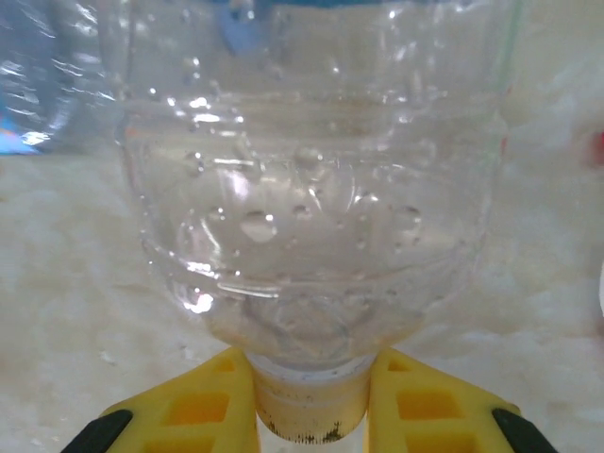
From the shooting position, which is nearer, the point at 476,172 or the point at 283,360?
the point at 283,360

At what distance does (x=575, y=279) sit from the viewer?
17.3cm

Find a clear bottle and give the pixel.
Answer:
(311, 188)

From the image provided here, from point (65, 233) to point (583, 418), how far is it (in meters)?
0.29

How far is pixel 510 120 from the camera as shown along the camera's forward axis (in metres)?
0.17

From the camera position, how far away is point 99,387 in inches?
8.56

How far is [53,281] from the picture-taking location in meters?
0.21

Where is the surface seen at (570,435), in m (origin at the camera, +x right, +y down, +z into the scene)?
(0.135, 0.103, 0.185)

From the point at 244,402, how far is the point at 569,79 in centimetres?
18.6

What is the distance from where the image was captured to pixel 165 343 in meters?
0.21

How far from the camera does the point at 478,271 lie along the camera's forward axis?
0.18m

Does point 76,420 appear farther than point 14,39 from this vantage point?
Yes

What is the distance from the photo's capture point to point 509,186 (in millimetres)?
171

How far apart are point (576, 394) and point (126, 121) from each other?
10.29 inches

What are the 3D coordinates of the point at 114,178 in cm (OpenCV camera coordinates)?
(-10.0, -2.8, 19.7)

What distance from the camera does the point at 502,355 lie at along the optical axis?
0.18 metres

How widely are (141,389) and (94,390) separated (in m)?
0.03

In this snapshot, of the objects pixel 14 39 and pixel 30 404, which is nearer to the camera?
pixel 14 39
